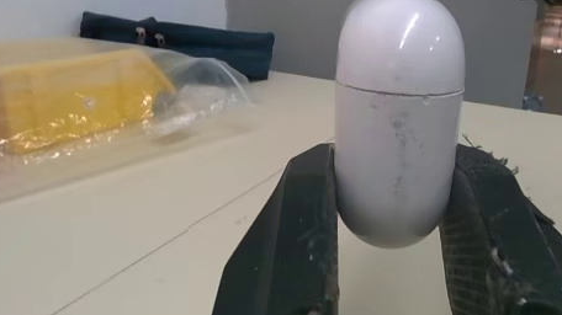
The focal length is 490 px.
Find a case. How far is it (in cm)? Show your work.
Location: (398, 118)
Edge pixels: (335, 114), (459, 122)
Size in the image = sqrt((459 - 335)^2 + (122 - 114)^2) = 124 px
Physical size: about 2.1 cm
Distance = focal length * physical size / size in the image = 490 * 2.1 / 124 = 8.3 cm
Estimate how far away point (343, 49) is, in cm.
8.0
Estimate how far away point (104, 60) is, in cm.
47.1
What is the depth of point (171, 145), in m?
0.43
